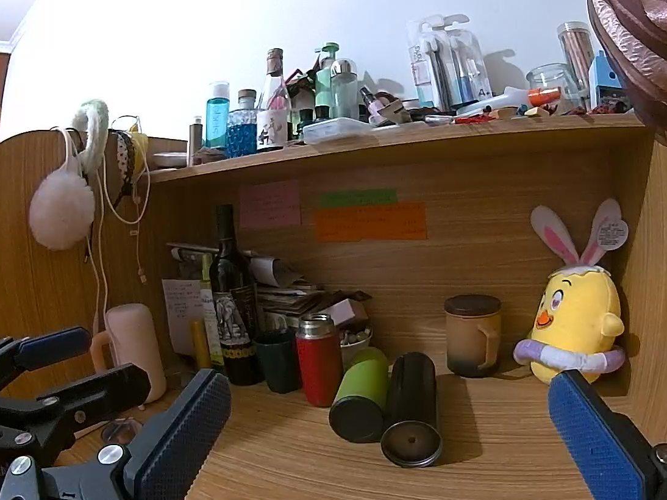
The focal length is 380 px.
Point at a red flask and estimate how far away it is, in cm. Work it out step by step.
Location: (320, 359)
Endpoints: (299, 363), (341, 358)
Span in pixels = √((341 − 299)² + (363 − 358)²) = 42 px
Actual span ≈ 5.8 cm
Distance from the camera = focal length × actual span ÷ span in pixels = 380 × 5.8 ÷ 42 = 52.5 cm
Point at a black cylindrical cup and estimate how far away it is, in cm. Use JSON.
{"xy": [411, 413], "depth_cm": 37.8}
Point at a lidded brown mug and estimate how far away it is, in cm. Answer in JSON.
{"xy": [474, 335], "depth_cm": 54.6}
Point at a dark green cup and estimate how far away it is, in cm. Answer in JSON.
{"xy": [278, 361], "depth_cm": 53.0}
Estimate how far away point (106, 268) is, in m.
0.48
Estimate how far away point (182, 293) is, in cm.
61.0
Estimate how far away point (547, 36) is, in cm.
52.8
